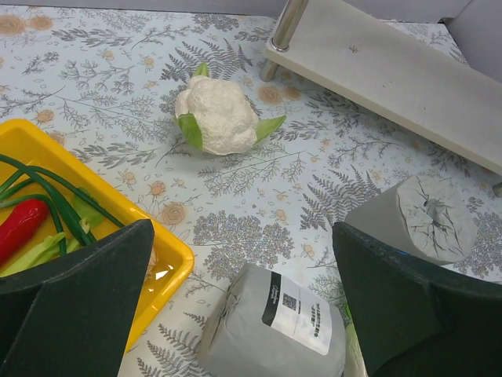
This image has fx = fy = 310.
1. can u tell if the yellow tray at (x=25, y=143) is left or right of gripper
left
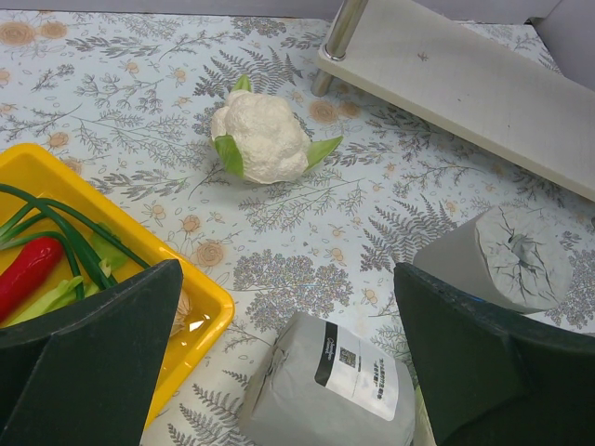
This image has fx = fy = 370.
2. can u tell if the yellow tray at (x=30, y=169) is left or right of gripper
left
